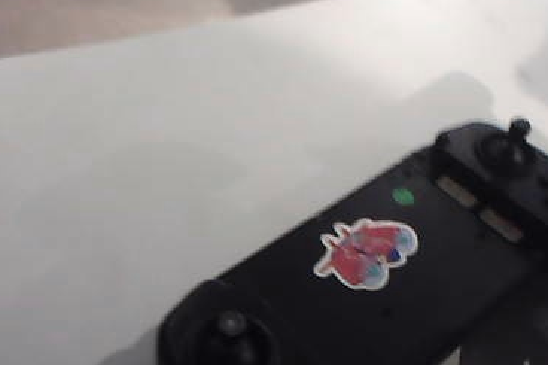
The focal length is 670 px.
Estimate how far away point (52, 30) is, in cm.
134.6
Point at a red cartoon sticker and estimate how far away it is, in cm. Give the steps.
Pixel: (364, 249)
Opposite edges: (326, 249), (405, 258)
Apparent size = √((405 − 326)² + (258 − 249)²) = 80 px
Physical size ≈ 3.5 cm
Distance from the camera = focal length × physical size ÷ apparent size = 670 × 3.5 ÷ 80 = 29.3 cm
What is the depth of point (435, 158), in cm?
33.4
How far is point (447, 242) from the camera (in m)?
0.300
